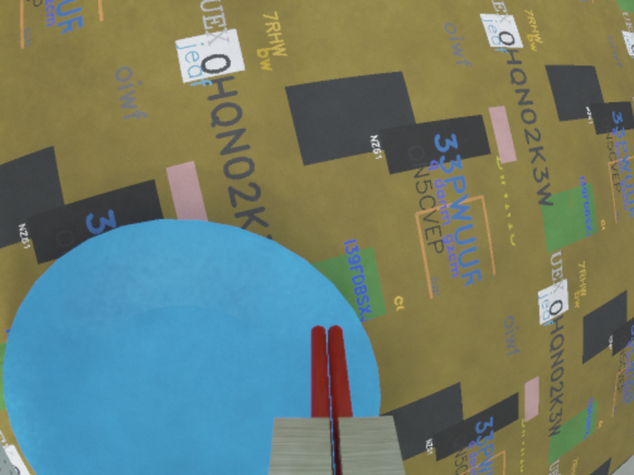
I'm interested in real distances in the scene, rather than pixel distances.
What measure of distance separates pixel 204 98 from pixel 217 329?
138mm

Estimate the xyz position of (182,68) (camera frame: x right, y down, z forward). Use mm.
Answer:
(-81, -102, 216)

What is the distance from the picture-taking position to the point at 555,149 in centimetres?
28.9

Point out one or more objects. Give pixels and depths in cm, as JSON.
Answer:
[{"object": "plate", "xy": [172, 377], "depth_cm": 22.2}]

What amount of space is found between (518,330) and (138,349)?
281 mm

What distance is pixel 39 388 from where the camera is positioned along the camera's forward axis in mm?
190

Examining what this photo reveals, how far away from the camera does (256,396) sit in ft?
0.772

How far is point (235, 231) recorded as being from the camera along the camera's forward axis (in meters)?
0.207

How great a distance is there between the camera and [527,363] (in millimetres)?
295

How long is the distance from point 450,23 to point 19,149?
0.310 m

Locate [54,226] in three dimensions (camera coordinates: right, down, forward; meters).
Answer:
(-0.157, -0.007, 0.203)

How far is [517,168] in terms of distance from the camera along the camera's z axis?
0.279m

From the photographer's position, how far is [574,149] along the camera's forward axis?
0.970ft

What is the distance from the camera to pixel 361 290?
9.93 inches
